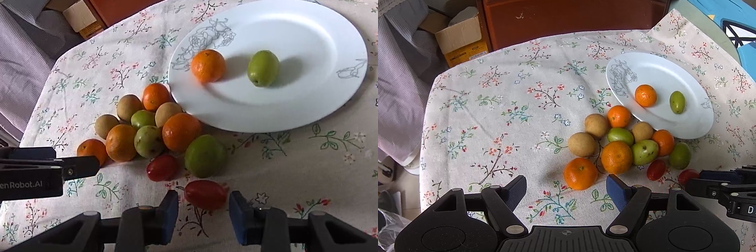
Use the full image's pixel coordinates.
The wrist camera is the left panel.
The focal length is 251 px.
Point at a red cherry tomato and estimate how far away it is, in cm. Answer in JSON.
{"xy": [205, 193], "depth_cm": 17.0}
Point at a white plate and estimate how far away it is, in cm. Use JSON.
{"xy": [306, 100], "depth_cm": 19.1}
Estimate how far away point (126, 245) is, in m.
0.068
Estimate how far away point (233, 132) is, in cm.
20.9
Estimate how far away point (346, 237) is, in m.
0.070
